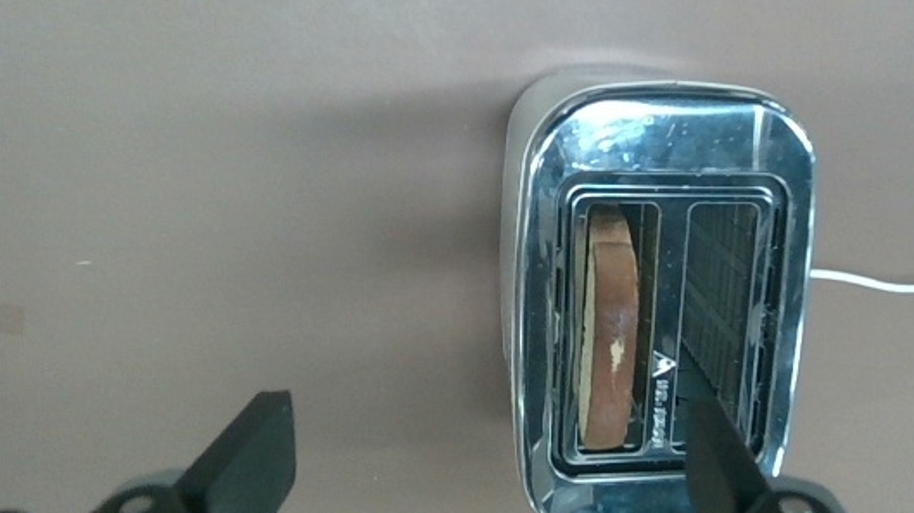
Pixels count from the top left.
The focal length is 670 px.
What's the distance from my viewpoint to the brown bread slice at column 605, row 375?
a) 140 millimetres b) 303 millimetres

b

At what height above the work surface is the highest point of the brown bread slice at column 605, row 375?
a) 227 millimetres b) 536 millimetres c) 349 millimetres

a

